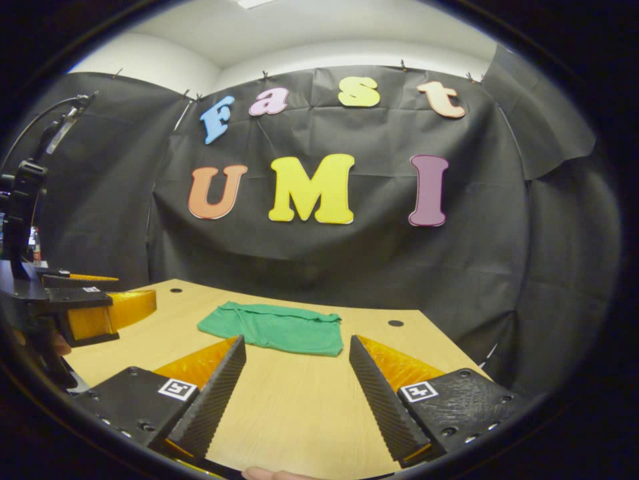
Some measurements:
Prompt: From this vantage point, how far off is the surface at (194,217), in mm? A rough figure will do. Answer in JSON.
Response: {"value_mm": 902}

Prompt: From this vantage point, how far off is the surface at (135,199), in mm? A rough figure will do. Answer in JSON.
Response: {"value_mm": 774}

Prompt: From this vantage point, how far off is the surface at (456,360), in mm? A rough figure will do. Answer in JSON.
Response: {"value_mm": 372}

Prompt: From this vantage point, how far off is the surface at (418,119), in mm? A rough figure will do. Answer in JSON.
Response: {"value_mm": 696}

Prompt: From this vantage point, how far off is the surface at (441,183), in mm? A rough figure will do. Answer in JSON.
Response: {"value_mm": 681}

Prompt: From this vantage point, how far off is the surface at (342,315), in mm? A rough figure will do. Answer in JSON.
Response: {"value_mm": 707}

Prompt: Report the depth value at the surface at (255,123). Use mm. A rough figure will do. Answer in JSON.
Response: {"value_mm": 881}

